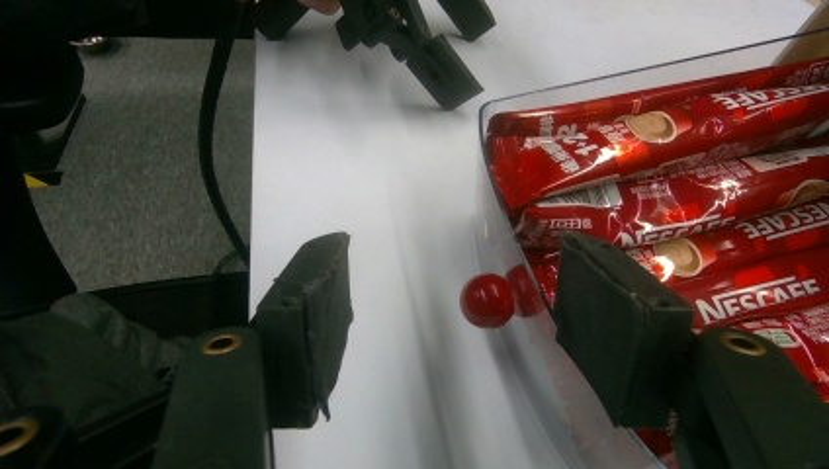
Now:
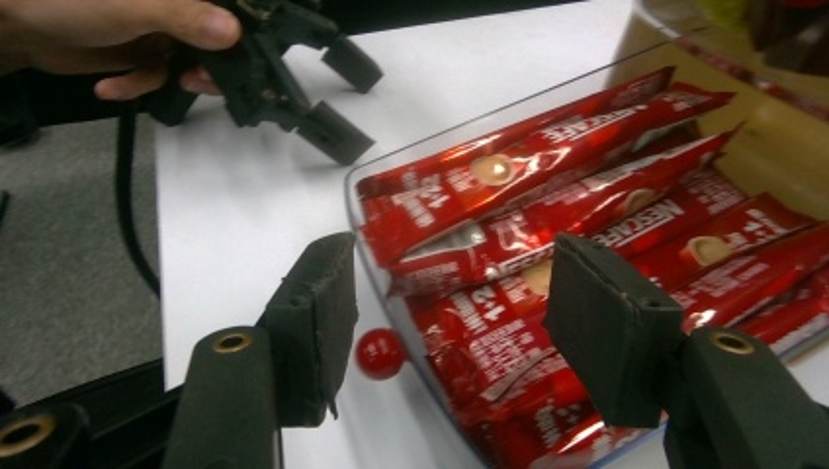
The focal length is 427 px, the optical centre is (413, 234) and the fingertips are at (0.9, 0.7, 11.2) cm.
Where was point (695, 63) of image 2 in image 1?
out of view
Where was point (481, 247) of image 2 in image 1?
[618, 209]
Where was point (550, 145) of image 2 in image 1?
[721, 111]
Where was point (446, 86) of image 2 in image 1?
[562, 47]
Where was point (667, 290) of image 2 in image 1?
[822, 294]
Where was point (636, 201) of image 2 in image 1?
[804, 192]
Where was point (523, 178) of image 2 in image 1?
[684, 141]
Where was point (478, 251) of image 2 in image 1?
[613, 213]
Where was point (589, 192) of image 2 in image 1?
[751, 173]
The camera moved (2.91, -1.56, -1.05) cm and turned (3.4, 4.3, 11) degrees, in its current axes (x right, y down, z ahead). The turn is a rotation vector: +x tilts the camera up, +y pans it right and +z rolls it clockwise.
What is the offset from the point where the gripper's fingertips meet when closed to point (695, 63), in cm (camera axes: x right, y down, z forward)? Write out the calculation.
In image 1: out of view, so can't triangulate
Depth: about 17.2 cm
Right of the camera: about 11.5 cm
Down from the camera: about -7.0 cm
From the fingertips = (right, down, depth) - fingertips = (11.5, -7.0, 17.2) - (0.9, 0.7, 11.2) = (10.6, -7.7, 6.0) cm
Between the fingers? no
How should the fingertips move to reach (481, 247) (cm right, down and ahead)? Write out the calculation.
In image 1: (618, 209)
Lens distortion: small
Without the rotation = (618, 209) rotated by (-3.4, -4.3, -11) degrees = (574, 200)
Parallax in x = 574 - 481 = 93 px
Pixels from centre = 574 - 413 = 161 px
Depth = (focal length * move right - pixels from centre * move ahead) / parallax = (427 * 2.91 - 161 * (-1.05)) / 93 = (1242.57 - (-169.05)) / 93 = 1411.62 / 93 = 15.2 cm
Right of the camera = (x - centre x) * depth / focal length = (481 - 413) * 15.2 / 427 = 2.4 cm
Down from the camera = (y - centre y) * depth / focal length = (247 - 234) * 15.2 / 427 = 0.5 cm
From the fingertips = (right, down, depth) - fingertips = (2.4, 0.5, 15.2) - (0.9, 0.7, 11.2) = (1.5, -0.2, 4.0) cm
Between the fingers? no
